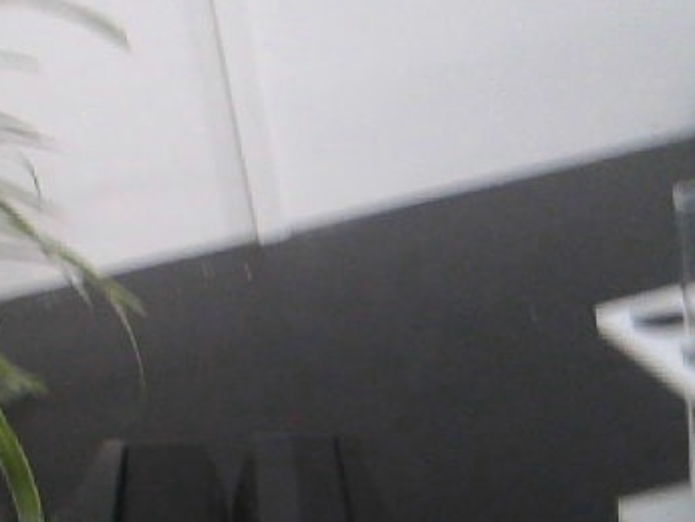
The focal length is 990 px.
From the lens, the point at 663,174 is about 85 cm away.
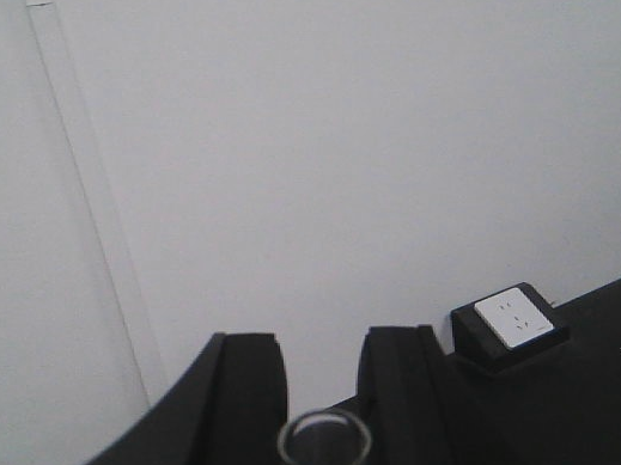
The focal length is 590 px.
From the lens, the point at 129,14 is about 64 cm away.
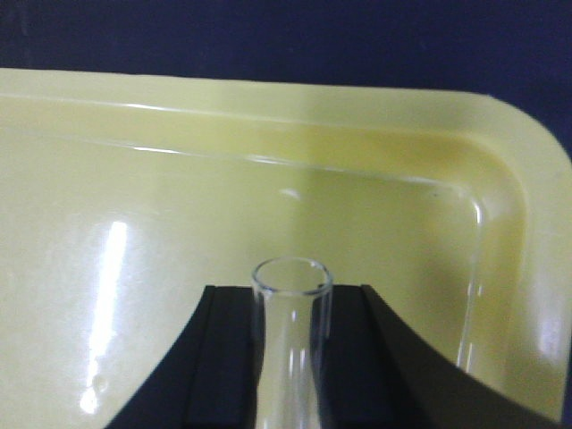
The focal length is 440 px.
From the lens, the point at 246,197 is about 19 cm away.
